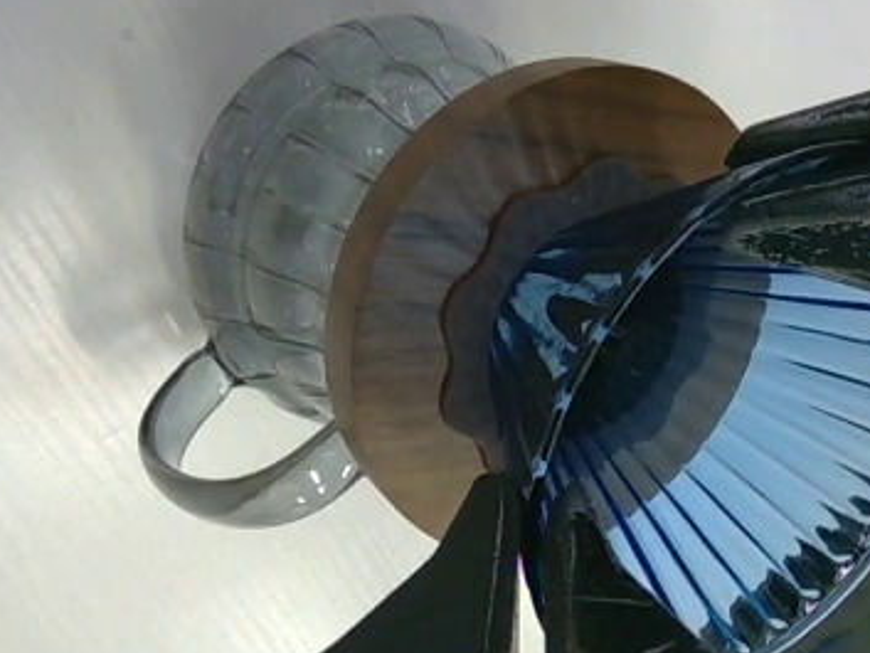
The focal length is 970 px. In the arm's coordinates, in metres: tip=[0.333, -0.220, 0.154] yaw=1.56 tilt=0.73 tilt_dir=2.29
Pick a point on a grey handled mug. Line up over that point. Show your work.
Grey handled mug: at (311, 129)
Spot straight below the gripper: (443, 439)
Error right in the picture ≈ 0.012 m (as if seen from straight overhead; perspective puts the point's pixel left of the landing spot)
Error up in the picture ≈ 0.043 m
Picture right, in the arm's axes = (cos(yaw), sin(yaw)) = (cos(1.56), sin(1.56)) = (0.011, 1.000)
Picture up, in the arm's axes = (-sin(yaw), cos(yaw)) = (-1.000, 0.011)
Move = error right * picture right + error up * picture up = 0.012 * (0.011, 1.000) + 0.043 * (-1.000, 0.011) = (-0.043, 0.012) m
Target = tip + move = (0.333, -0.220) + (-0.043, 0.012) = (0.290, -0.208) m
Length of the move = sqrt((-0.043)^2 + 0.012^2) = 0.045 m
Already lined up (within 0.02 m)? 0.045 >= 0.02, so no
